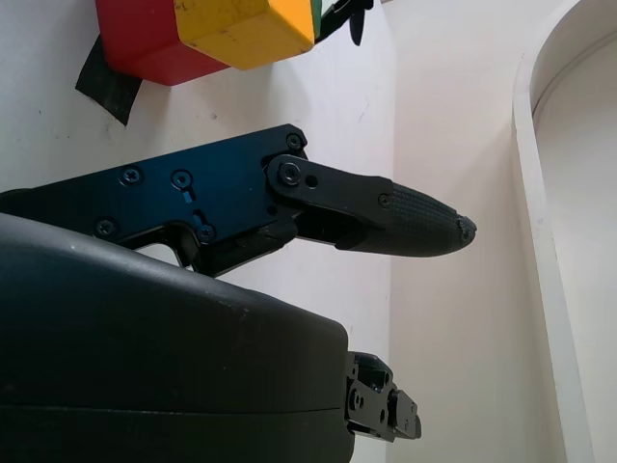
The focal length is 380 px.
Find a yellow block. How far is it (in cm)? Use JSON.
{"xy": [247, 34], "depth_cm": 17.1}
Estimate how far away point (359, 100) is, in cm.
59.4
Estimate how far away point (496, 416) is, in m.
0.610
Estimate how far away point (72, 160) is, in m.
0.176
